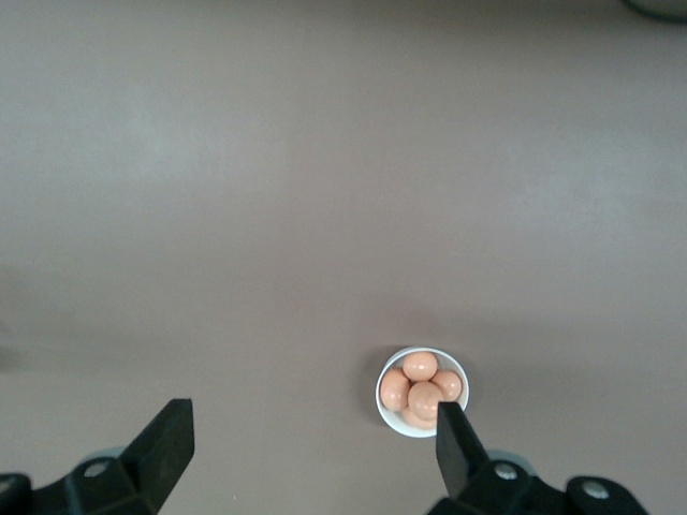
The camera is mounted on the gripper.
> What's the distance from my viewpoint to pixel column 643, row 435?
I'd say 58.6 centimeters.
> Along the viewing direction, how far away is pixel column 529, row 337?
Somewhere near 56.6 centimeters.
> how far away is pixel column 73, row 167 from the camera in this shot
52.8 centimeters.
